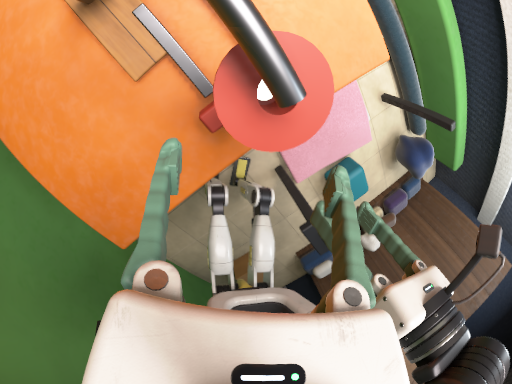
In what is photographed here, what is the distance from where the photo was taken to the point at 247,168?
1.42 metres

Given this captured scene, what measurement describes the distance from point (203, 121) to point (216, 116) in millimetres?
31

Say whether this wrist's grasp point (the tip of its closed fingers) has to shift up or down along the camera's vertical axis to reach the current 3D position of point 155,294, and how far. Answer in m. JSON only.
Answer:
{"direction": "down", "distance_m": 0.056}

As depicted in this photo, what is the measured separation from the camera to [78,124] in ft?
1.35

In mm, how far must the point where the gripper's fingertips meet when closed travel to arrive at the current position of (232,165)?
1251

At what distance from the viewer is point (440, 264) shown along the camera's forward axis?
4.389ft

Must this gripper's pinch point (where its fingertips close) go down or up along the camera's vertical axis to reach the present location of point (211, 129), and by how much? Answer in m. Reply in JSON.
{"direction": "up", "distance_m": 0.120}

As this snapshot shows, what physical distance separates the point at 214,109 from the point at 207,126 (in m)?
0.04

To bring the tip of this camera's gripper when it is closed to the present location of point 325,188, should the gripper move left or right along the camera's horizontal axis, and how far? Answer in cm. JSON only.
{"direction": "right", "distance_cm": 6.0}

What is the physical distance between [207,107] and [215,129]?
0.06 m

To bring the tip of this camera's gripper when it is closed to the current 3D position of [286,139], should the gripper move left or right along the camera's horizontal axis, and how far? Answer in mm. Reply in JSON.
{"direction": "right", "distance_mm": 43}

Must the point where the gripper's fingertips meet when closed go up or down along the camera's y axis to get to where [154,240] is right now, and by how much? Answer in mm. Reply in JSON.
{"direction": "down", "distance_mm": 42}

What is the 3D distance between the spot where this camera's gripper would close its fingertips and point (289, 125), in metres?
0.14

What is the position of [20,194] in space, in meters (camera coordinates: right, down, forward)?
(-1.455, 0.015, 0.709)

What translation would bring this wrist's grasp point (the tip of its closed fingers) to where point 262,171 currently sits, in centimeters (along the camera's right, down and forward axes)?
(4.6, -12.4, 131.1)

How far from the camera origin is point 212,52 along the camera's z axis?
418 mm

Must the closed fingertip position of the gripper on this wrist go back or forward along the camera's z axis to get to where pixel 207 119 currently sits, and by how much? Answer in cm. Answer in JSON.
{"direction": "forward", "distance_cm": 26.4}

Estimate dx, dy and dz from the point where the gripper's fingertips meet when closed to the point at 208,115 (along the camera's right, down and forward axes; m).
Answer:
(-0.105, -0.147, 0.259)

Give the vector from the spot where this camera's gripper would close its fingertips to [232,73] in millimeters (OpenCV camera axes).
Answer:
(-29, -122, 51)

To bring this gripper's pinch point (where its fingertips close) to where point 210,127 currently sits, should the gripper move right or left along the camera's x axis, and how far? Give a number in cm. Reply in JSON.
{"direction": "left", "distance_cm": 10.3}
